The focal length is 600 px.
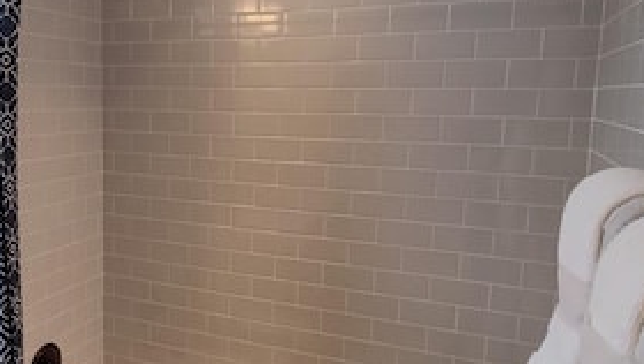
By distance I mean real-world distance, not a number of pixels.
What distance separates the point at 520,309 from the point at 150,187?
1.25 meters

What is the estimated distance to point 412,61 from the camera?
6.49ft

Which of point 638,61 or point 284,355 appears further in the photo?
point 284,355

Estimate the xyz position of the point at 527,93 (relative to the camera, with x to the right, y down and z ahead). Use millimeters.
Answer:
(549, -254, 1942)

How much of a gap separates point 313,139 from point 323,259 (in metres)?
0.40

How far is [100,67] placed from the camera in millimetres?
2119

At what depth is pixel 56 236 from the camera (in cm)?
194

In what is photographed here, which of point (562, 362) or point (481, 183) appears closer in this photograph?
point (562, 362)

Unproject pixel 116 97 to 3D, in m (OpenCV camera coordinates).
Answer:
(-0.77, -0.32, 2.14)

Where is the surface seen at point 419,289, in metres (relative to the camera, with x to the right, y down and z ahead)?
(0.28, 0.34, 2.05)

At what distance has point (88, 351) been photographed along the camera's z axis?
2.18 m

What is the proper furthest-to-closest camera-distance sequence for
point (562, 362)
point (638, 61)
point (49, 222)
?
point (49, 222) → point (638, 61) → point (562, 362)

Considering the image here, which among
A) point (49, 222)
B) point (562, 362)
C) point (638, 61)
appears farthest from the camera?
point (49, 222)

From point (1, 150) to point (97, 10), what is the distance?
932 mm

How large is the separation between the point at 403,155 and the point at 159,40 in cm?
92

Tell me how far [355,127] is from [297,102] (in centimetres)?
20

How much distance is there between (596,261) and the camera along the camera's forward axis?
0.88m

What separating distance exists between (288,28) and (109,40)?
2.21 feet

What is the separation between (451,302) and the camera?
80.3 inches

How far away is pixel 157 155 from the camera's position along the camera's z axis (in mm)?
2139

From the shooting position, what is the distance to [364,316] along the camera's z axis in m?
2.09

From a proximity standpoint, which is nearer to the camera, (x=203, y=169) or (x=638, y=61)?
(x=638, y=61)

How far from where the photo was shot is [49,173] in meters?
1.87
